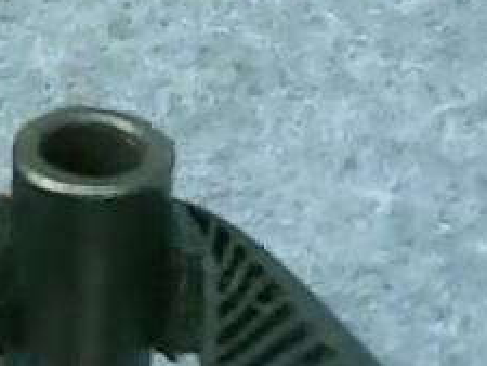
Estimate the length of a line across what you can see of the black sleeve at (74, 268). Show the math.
True size ~ 1.9 cm
Edge pixels: (13, 259), (172, 283)
Apparent size = sqrt((172 - 13)**2 + (283 - 259)**2) = 161 px
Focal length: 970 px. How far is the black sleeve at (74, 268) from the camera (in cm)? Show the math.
Depth = focal length * true size / apparent size = 970 * 1.9 / 161 = 11.4 cm
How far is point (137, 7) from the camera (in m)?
0.178
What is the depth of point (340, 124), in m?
0.169
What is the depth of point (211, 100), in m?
0.173
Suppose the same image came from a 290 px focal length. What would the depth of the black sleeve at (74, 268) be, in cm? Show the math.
Depth = focal length * true size / apparent size = 290 * 1.9 / 161 = 3.4 cm
